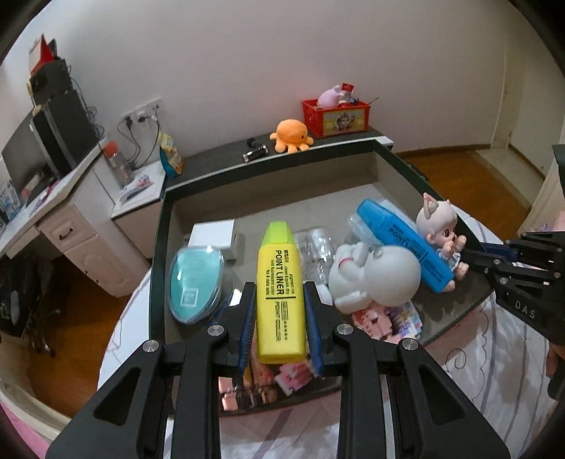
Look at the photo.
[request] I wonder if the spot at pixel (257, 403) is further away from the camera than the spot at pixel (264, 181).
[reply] no
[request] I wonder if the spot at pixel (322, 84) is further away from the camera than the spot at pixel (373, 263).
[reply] yes
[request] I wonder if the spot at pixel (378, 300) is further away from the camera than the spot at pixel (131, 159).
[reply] no
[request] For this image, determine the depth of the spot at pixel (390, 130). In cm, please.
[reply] 131.9 cm
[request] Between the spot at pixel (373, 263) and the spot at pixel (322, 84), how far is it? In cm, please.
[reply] 123.2 cm
